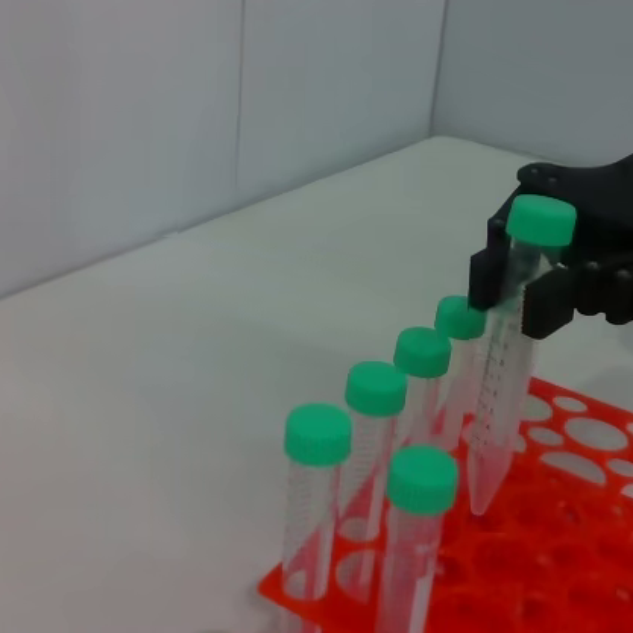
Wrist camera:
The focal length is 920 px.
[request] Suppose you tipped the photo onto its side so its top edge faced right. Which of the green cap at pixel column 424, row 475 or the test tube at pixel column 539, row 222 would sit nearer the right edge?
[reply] the test tube
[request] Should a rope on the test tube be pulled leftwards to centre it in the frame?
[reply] yes
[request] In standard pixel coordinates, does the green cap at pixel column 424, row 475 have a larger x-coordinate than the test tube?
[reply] no
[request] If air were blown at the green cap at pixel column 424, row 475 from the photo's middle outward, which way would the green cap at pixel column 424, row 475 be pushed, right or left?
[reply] right
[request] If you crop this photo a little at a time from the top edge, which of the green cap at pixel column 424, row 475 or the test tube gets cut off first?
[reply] the test tube
